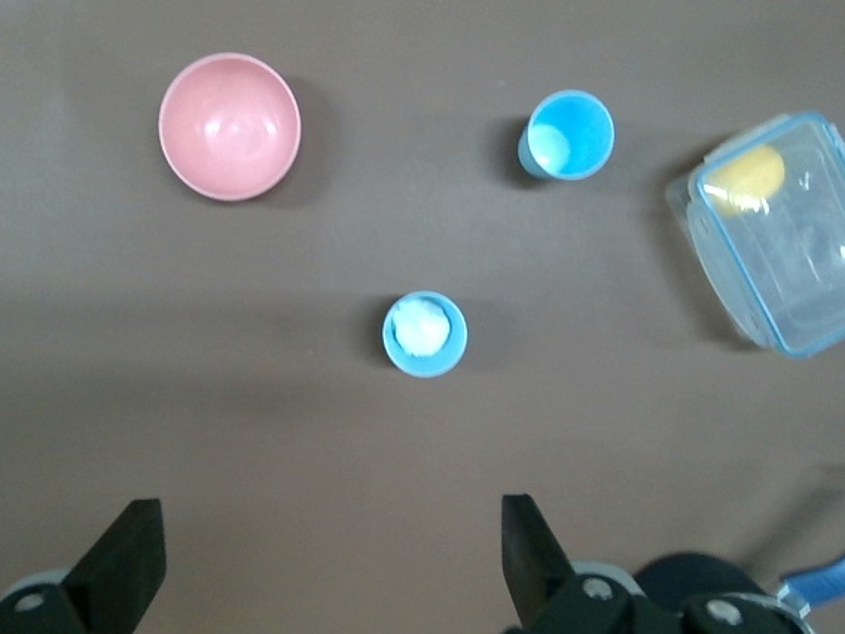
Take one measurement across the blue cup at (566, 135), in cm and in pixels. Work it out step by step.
Real span ~ 8.3 cm
Edges: (566, 91), (566, 179)
Apparent span = 179 - 91 = 88 px
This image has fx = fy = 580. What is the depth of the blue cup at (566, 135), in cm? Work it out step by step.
Distance from the camera = focal length * real span / apparent span = 580 * 8.3 / 88 = 54.7 cm
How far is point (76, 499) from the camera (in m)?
0.627
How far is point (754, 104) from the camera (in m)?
0.572
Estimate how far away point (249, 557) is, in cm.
63.1
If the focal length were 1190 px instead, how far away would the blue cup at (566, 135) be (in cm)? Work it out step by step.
Distance from the camera = focal length * real span / apparent span = 1190 * 8.3 / 88 = 112.2 cm
